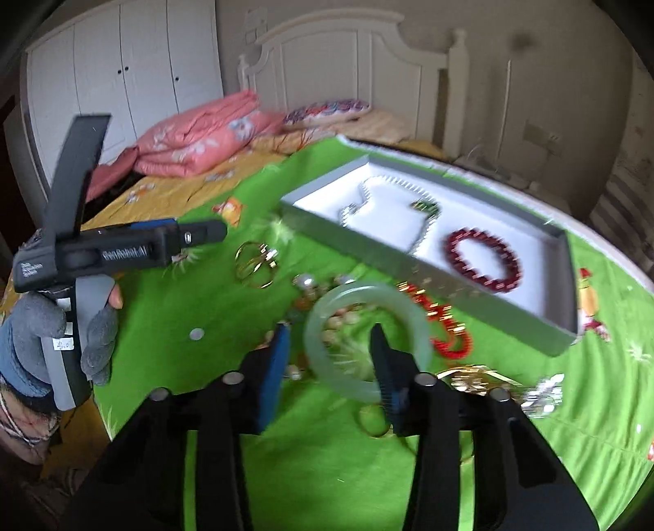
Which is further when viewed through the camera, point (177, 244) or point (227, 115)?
point (227, 115)

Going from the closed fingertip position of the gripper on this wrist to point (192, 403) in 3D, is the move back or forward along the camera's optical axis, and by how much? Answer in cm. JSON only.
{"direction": "back", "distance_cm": 6.3}

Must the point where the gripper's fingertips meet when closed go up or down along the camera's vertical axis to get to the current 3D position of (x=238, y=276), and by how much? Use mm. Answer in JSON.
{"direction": "up", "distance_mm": 31}

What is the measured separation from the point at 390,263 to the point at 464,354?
3.54 inches

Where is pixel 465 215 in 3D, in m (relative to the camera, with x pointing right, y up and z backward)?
(0.161, 0.066, -0.263)

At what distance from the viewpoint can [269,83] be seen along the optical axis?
1293mm

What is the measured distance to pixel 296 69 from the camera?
3.640 ft

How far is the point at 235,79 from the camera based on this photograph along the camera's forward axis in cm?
150.0

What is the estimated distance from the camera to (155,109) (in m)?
1.308

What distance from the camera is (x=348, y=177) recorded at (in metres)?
0.314

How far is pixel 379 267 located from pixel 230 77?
2239mm

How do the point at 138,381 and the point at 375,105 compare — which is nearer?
the point at 138,381

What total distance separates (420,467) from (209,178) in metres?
0.978

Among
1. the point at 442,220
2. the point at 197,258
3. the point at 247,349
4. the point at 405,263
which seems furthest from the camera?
the point at 442,220

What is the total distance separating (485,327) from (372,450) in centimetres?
12.0

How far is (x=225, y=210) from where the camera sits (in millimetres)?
284

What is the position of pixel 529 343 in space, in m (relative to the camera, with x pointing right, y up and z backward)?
(0.154, -0.056, -0.142)

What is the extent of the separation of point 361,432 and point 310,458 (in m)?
0.033

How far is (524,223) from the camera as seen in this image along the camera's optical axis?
0.234m

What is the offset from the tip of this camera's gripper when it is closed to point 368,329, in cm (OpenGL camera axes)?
(2.6, -0.4, -3.8)

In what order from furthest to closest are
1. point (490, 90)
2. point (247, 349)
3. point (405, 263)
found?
point (490, 90)
point (405, 263)
point (247, 349)

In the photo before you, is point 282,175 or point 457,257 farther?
point 282,175

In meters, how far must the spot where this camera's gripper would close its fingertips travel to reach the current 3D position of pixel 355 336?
0.040

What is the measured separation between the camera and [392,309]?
17.1 centimetres

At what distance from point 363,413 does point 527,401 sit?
0.370 ft

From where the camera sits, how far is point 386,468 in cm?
10.3

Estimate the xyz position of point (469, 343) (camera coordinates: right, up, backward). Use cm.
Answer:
(9.6, -5.0, -14.9)
